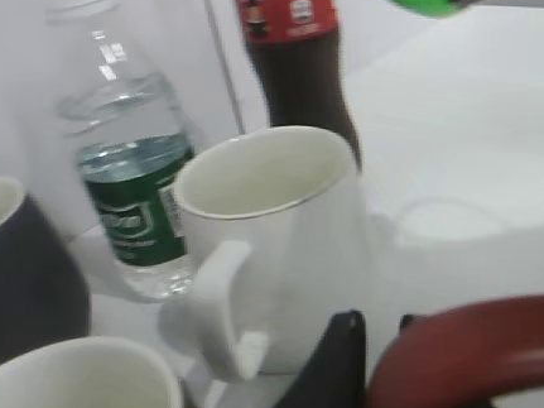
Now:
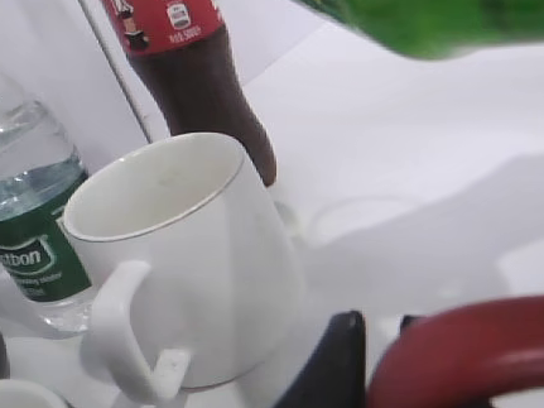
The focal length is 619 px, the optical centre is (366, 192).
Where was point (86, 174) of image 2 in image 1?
[192, 151]
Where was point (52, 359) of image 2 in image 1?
[132, 321]
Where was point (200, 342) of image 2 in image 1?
[282, 330]
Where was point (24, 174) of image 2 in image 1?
[136, 142]
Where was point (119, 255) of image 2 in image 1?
[223, 234]
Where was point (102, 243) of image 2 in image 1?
[211, 219]
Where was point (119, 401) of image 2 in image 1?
[193, 373]
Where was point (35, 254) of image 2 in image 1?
[135, 219]
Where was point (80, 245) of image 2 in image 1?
[187, 218]
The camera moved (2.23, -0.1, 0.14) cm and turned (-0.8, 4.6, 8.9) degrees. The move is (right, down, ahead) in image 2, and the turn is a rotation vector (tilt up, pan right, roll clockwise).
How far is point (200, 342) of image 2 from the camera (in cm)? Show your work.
In image 1: (282, 330)
Lens distortion: small
Corrected for the turn = (282, 330) rotated by (0.8, -4.6, -8.9) degrees = (253, 338)
Parallax in x = 253 - 200 = 53 px
Pixels from centre = 253 - 366 = -113 px
Depth = (focal length * move right - pixels from centre * move ahead) / parallax = (619 * 2.23 - (-113) * 0.14) / 53 = (1380.37 - (-15.82)) / 53 = 1396.19 / 53 = 26.3 cm
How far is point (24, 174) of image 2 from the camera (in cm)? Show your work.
In image 1: (136, 142)
Lens distortion: small
Corrected for the turn = (136, 142) rotated by (0.8, -4.6, -8.9) degrees = (72, 173)
Parallax in x = 72 - 24 = 48 px
Pixels from centre = 72 - 366 = -294 px
Depth = (focal length * move right - pixels from centre * move ahead) / parallax = (619 * 2.23 - (-294) * 0.14) / 48 = (1380.37 - (-41.16)) / 48 = 1421.53 / 48 = 29.6 cm
